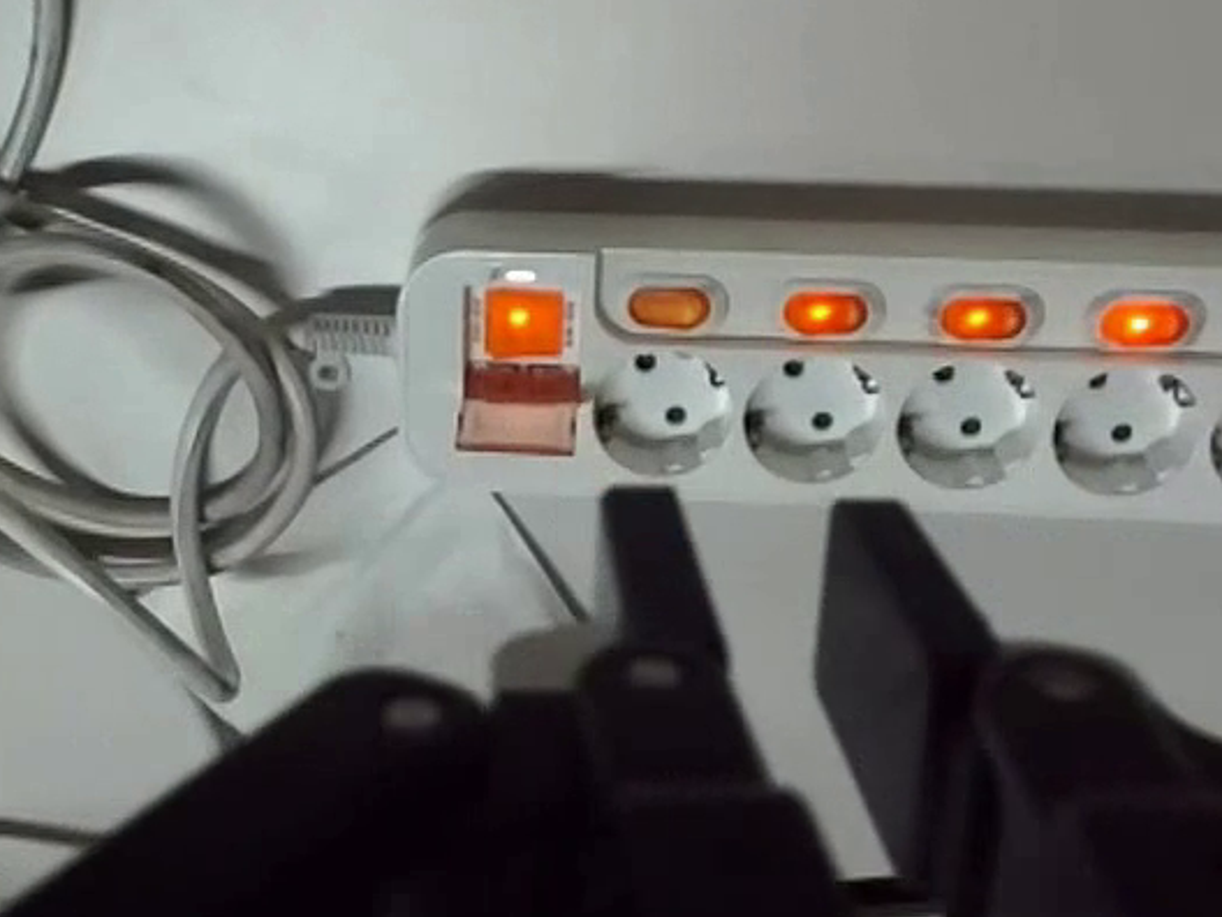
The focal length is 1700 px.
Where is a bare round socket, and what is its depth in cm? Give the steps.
Pixel: (966, 415)
Endpoints: (899, 423), (1033, 423)
Apparent size = 1033 − 899 = 134 px
True size ≈ 3.7 cm
Depth = focal length × true size ÷ apparent size = 1700 × 3.7 ÷ 134 = 46.9 cm
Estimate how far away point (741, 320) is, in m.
0.465
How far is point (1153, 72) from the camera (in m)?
0.461
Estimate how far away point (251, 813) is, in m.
0.108
